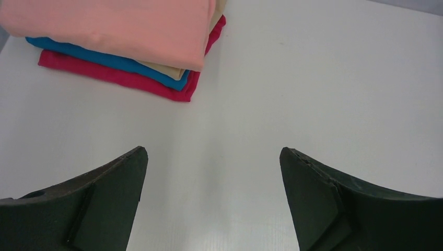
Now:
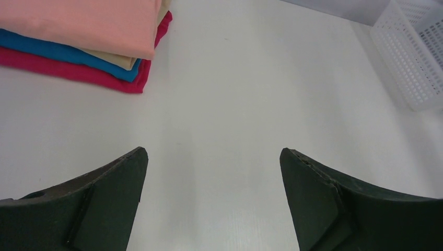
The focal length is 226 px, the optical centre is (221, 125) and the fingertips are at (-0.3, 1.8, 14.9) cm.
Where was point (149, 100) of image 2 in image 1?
[196, 108]
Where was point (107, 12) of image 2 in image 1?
[160, 23]
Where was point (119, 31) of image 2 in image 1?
[170, 42]
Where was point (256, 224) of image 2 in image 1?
out of view
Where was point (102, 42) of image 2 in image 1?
[153, 55]
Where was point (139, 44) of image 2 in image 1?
[188, 55]
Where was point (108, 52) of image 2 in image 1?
[158, 63]
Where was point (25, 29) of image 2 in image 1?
[88, 43]
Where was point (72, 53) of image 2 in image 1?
[128, 63]
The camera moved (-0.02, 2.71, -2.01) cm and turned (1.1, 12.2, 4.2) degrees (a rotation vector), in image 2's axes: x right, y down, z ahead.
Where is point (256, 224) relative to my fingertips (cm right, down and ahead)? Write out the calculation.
Same point in image 1: out of view, so can't triangulate
Depth ~ 33.3 cm
Right of the camera = (x - centre x) * depth / focal length = (256 - 221) * 33.3 / 226 = 5.2 cm
Down from the camera = (y - centre y) * depth / focal length = (224 - 125) * 33.3 / 226 = 14.6 cm
Offset = (right, down, depth) - fingertips = (5.2, 14.6, 33.3) - (-0.3, 1.8, 14.9) = (5.5, 12.8, 18.4) cm
Is that point where the fingertips would close? no
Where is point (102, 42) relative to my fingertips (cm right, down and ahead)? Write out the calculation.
Same point in image 1: (153, 55)
Lens distortion: small
With the camera's turn undone = (153, 55) rotated by (-1.1, -12.2, -4.2) degrees = (91, 61)
Disparity in y = 61 - 42 = 19 px
Pixels from centre = 61 - 125 = -64 px
Depth = (focal length * move down - pixels from centre * move ahead) / disparity = (226 * 2.71 - (-64) * (-2.01)) / 19 = (612.46 - 128.64) / 19 = 483.82 / 19 = 25.5 cm
Right of the camera = (x - centre x) * depth / focal length = (102 - 221) * 25.5 / 226 = -13.4 cm
Down from the camera = (y - centre y) * depth / focal length = (42 - 125) * 25.5 / 226 = -9.4 cm
Offset = (right, down, depth) - fingertips = (-13.4, -9.4, 25.5) - (-0.3, 1.8, 14.9) = (-13.1, -11.2, 10.6) cm
Is that point where the fingertips would close? no
